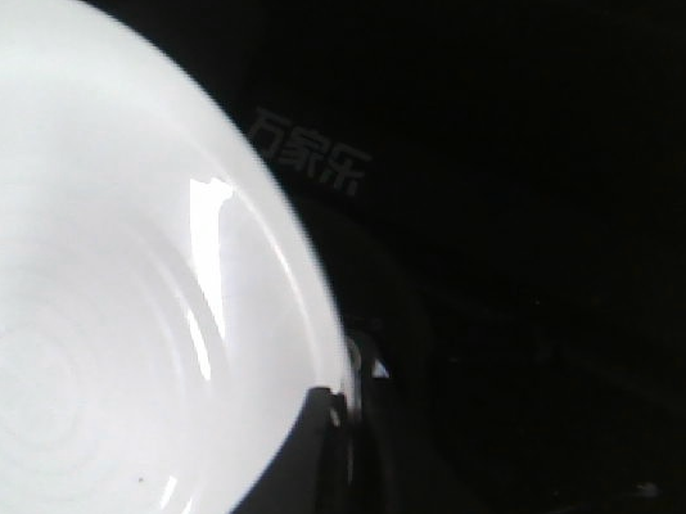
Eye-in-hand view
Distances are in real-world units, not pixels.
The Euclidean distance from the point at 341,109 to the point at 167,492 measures 13 centimetres.
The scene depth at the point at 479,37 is 20 centimetres.
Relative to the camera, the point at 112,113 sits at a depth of 13 centimetres.
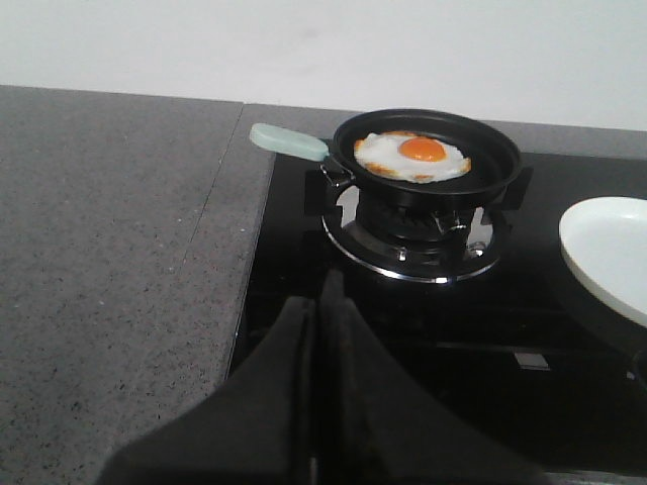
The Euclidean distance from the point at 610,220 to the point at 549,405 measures 24 centimetres.
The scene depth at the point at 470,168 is 45 centimetres.
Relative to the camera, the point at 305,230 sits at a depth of 47 centimetres.
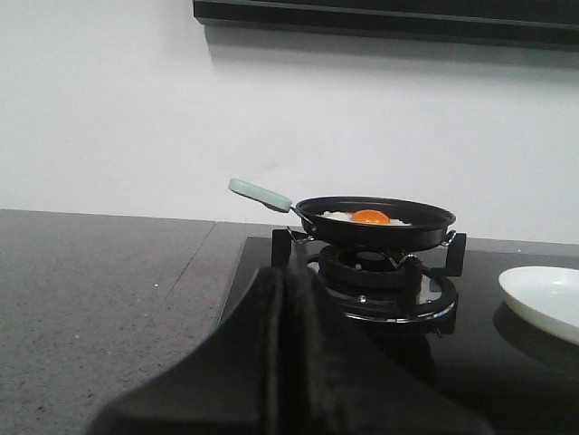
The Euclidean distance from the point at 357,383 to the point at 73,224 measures 69 centimetres.
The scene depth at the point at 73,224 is 67 centimetres.
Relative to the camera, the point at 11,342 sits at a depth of 34 centimetres.
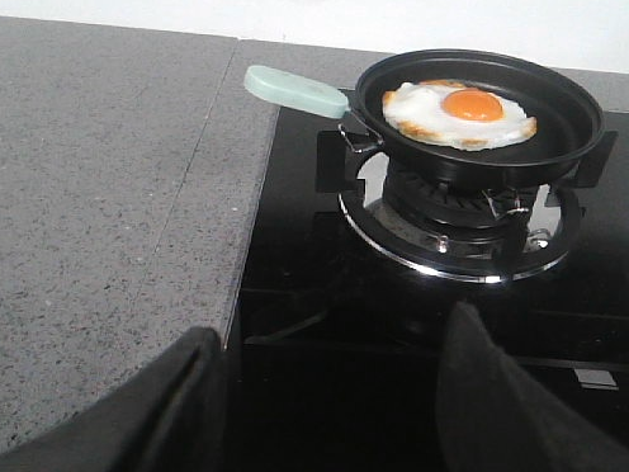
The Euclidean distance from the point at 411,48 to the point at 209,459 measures 62 centimetres.
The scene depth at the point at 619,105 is 60 centimetres.
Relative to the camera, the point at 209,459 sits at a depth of 11 centimetres.
